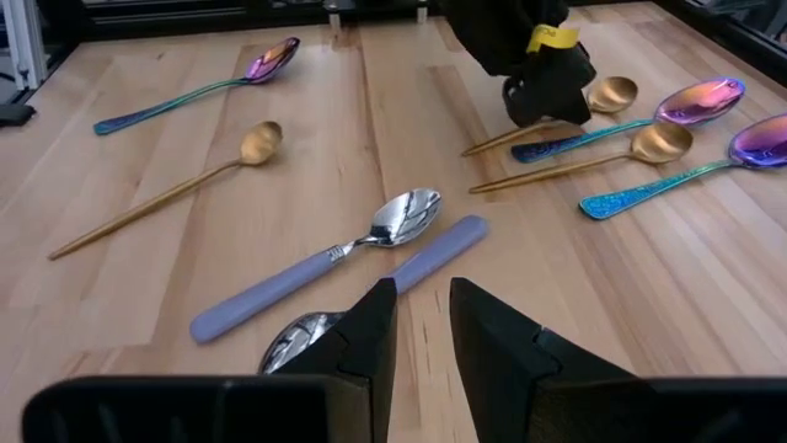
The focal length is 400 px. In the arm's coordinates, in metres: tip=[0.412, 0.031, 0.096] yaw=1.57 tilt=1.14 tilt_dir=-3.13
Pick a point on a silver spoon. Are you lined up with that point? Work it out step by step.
Silver spoon: at (400, 220)
Where the gripper would land if it went straight down: (418, 424)
Gap right in the image ≈ -0.007 m
Gap up in the image ≈ 0.115 m
Image right, in the arm's axes = (cos(yaw), sin(yaw)) = (cos(1.57), sin(1.57)) = (0.001, 1.000)
Image up, in the arm's axes = (-sin(yaw), cos(yaw)) = (-1.000, 0.001)
Move = gap right × image right + gap up × image up = -0.007 × (0.001, 1.000) + 0.115 × (-1.000, 0.001) = (-0.115, -0.007) m
New position = tip + move = (0.412, 0.031) + (-0.115, -0.007) = (0.297, 0.024) m
Distance to move = √((-0.115)² + (-0.007)²) = 0.115 m
Lined up (within 0.02 m)? 0.115 ≥ 0.02, so no
